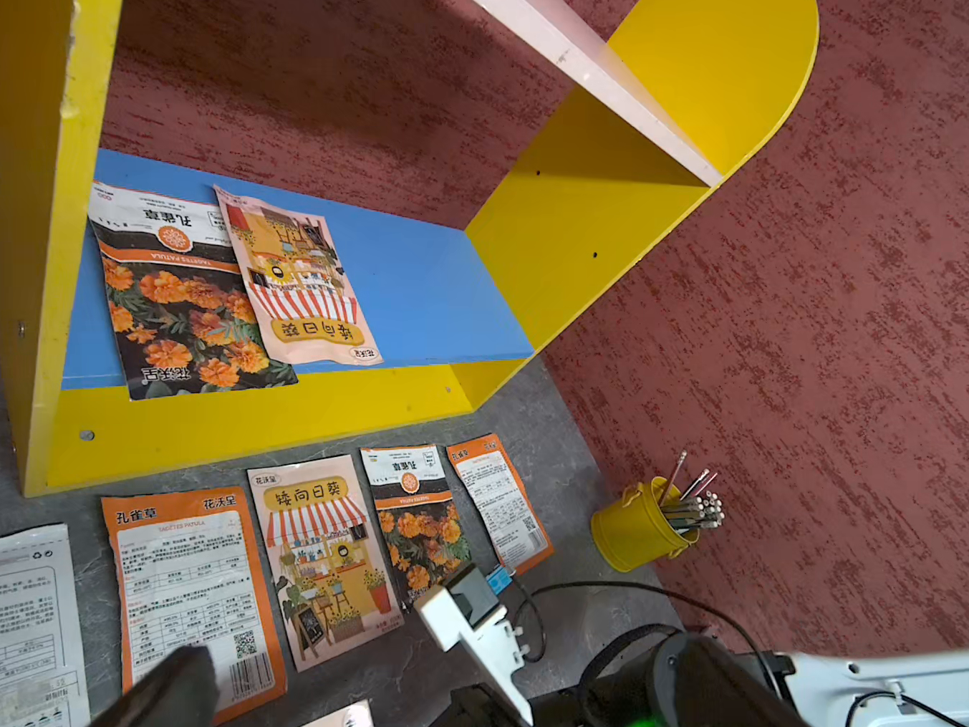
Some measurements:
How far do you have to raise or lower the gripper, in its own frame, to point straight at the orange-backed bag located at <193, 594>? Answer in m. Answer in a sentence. The up/down offset of the orange-backed bag located at <193, 594> from the tool axis, in the gripper's own frame, is 0.215 m down.
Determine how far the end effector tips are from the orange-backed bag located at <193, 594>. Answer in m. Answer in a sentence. The orange-backed bag located at <193, 594> is located 0.359 m from the end effector's fingertips.
